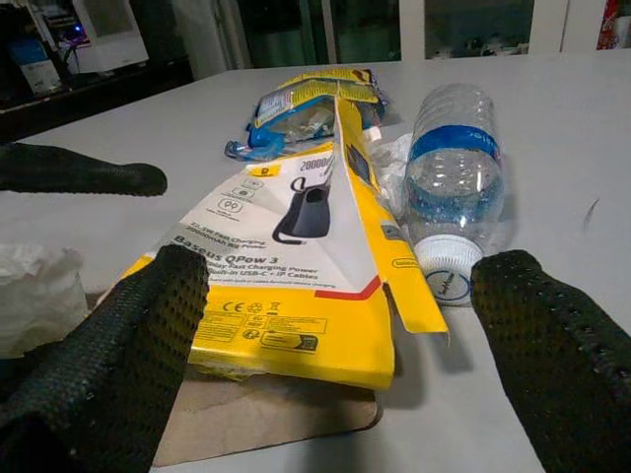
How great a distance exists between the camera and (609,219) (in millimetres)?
204

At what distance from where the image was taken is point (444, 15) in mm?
937

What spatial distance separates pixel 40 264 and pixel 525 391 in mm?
174

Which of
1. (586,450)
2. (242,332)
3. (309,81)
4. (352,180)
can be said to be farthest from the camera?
(309,81)

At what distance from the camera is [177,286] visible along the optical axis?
0.081 meters

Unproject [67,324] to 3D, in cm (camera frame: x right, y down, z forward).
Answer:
(-10.2, 3.9, 16.4)

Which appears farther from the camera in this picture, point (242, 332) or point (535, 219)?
point (535, 219)

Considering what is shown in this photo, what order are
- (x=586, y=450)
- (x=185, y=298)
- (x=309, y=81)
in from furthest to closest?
1. (x=309, y=81)
2. (x=185, y=298)
3. (x=586, y=450)

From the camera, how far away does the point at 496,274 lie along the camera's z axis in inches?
3.42

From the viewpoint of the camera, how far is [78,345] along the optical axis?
6.1 centimetres

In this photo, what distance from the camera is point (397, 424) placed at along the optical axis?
0.422ft

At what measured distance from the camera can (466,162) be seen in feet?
0.625

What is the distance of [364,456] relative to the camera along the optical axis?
0.400 ft

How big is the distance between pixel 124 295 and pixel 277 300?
92mm

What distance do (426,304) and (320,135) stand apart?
267 mm

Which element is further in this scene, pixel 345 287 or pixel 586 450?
pixel 345 287

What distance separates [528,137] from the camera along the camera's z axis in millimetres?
310

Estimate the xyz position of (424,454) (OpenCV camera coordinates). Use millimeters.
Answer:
(34, 68, 119)

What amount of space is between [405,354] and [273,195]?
136mm

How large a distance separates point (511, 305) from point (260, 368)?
0.088 meters

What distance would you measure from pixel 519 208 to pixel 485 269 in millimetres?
158

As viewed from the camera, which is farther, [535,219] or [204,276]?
[535,219]

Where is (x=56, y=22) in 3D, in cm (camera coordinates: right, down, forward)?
(-87.0, -70.9, 134.7)
